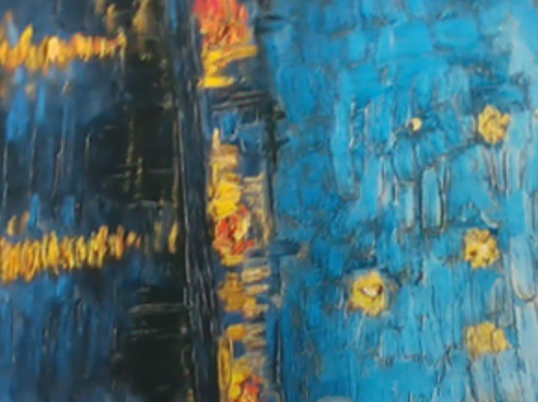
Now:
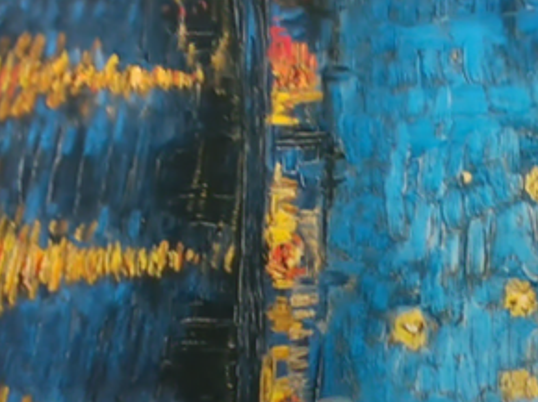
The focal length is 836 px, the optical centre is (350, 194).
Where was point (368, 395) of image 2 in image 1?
[330, 366]
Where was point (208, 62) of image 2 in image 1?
[130, 24]
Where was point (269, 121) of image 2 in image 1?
[202, 84]
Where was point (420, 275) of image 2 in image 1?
[375, 234]
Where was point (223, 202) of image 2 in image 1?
[161, 178]
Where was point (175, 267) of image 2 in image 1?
[116, 253]
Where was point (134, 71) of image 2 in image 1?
[51, 42]
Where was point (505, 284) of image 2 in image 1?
[464, 234]
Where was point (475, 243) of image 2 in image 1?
[430, 194]
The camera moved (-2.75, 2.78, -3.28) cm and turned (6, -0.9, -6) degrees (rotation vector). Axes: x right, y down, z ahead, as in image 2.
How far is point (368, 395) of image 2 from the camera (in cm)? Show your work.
Match in image 1: (330, 366)
Lens distortion: small
With the camera's turn undone = (330, 366) rotated by (-6, 0.9, 6) degrees = (320, 457)
Shift in y = 457 - 395 = 62 px
Pixels from centre = 457 - 194 = 263 px
Depth = (focal length * move down - pixels from centre * move ahead) / shift = (836 * 2.78 - 263 * (-3.28)) / 62 = (2324.08 - (-862.64)) / 62 = 3186.72 / 62 = 51.4 cm
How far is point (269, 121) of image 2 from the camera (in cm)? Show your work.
Match in image 1: (202, 84)
Lens distortion: small
With the camera's turn undone = (202, 84) rotated by (-6, 0.9, 6) degrees = (224, 158)
Shift in x = 224 - 269 = -45 px
Pixels from centre = 224 - 350 = -126 px
Depth = (focal length * move right - pixels from centre * move ahead) / shift = (836 * (-2.75) - (-126) * (-3.28)) / (-45) = (-2299 - 413.28) / (-45) = -2712.28 / (-45) = 60.3 cm
